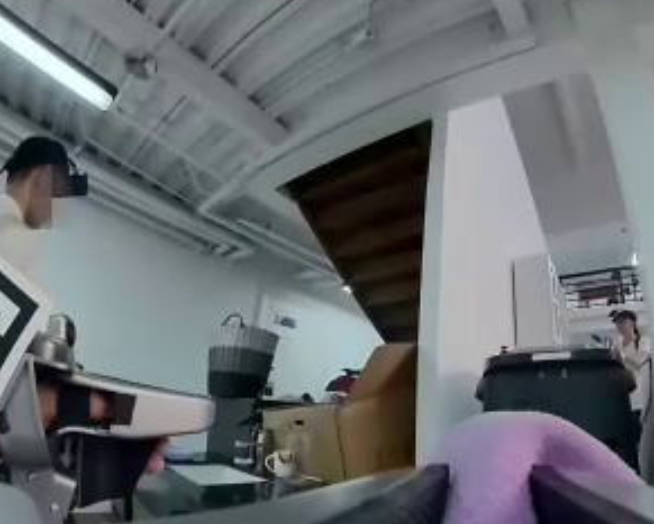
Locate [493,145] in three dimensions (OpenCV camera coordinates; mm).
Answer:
(1160, -915, 2284)

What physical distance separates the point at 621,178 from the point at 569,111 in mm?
3524

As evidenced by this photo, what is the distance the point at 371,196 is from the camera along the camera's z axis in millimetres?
2612

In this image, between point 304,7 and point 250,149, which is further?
point 250,149

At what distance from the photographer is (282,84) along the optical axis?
7.087ft

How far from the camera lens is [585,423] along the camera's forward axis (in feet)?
2.513

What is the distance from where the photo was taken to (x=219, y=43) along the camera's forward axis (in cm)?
197.4

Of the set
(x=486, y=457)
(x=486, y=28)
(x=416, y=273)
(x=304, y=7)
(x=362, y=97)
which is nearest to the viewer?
(x=486, y=457)

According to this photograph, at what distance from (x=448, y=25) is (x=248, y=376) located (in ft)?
7.184

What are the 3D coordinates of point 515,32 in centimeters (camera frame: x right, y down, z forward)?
(74.6, -109.9, 126.4)

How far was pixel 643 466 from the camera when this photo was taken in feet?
2.430

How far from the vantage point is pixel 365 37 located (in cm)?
167.4

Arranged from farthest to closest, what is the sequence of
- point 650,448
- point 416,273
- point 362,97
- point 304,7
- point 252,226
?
point 252,226
point 416,273
point 362,97
point 304,7
point 650,448

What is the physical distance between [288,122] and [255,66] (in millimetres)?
473

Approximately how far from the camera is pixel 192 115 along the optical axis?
2.544m

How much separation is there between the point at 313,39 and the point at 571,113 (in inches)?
130.57

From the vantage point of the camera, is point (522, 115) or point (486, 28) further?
point (522, 115)

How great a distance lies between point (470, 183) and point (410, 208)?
72.4 cm

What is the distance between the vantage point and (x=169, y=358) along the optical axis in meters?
3.283

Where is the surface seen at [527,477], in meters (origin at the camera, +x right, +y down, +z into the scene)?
(0.057, 0.070, 0.081)

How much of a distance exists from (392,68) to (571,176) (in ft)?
12.867

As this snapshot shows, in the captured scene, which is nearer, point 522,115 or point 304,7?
point 304,7

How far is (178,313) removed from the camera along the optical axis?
3.459 meters
